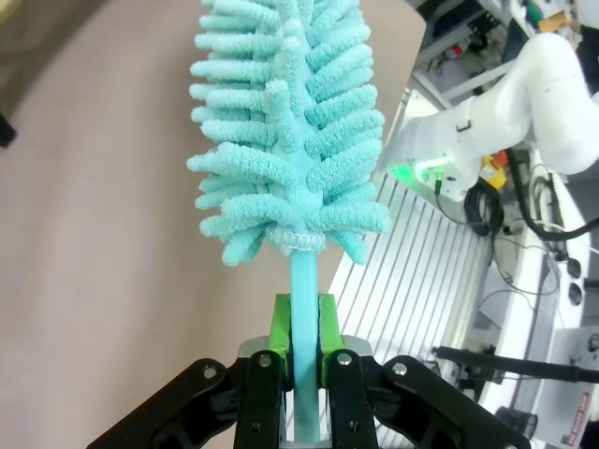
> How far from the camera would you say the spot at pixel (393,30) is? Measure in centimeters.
about 53.1 centimeters
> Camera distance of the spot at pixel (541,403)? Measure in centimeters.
about 70.1 centimeters
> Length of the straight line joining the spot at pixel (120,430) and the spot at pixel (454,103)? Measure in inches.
about 89.1 inches
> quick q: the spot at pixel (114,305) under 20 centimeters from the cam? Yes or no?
no
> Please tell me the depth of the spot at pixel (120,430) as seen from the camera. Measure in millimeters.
about 71 millimeters
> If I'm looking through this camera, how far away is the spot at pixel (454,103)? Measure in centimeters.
about 190.2 centimeters
